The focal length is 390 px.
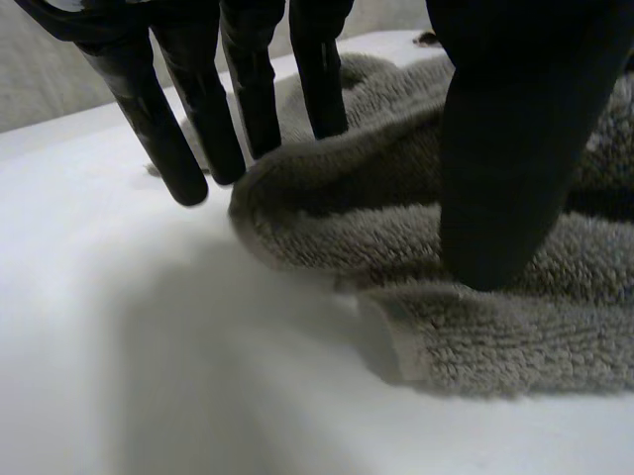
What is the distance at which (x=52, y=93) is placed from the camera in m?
0.51

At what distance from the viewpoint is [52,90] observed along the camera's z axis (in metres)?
0.51

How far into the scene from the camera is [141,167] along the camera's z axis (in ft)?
1.04

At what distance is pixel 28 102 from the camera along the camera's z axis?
49.9 cm

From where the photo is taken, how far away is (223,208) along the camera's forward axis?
239 mm

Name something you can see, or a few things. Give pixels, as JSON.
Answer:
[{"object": "towel", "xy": [346, 208]}]
